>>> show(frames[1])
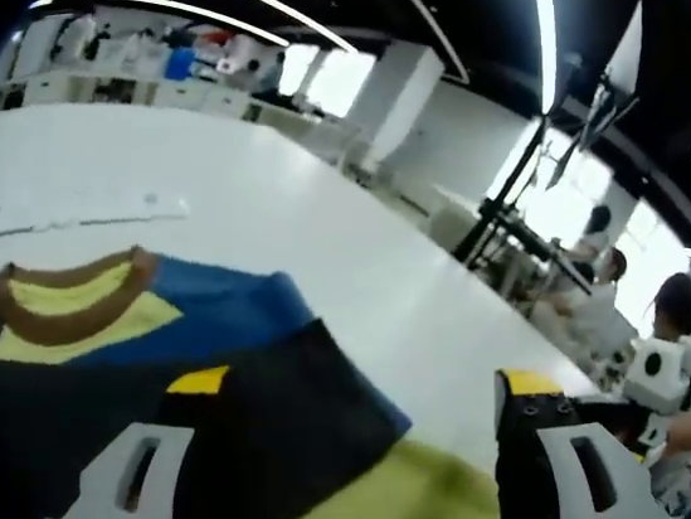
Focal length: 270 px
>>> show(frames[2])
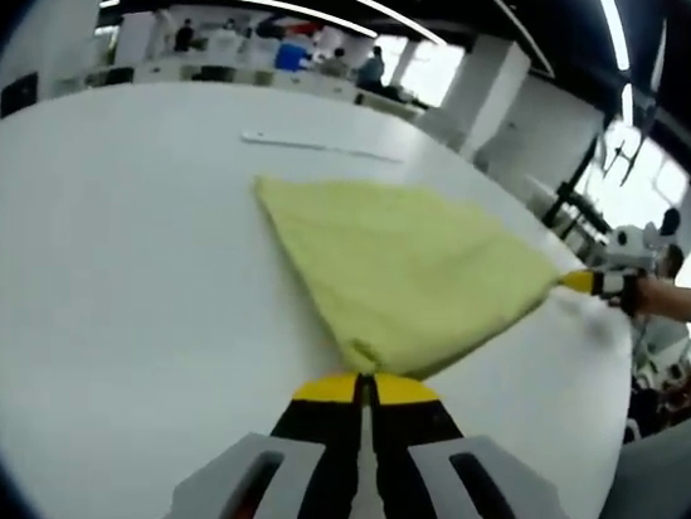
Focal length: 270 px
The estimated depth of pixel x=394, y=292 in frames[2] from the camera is 7 in.
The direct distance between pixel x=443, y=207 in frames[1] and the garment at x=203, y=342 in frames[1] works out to 76 in.
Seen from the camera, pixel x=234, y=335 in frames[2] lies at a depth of 5 in.
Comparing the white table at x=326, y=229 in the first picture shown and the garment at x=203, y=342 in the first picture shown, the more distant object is the white table.
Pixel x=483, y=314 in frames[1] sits 14 in from the camera.
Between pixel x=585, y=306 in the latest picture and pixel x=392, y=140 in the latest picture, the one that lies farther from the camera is pixel x=392, y=140 in the latest picture.
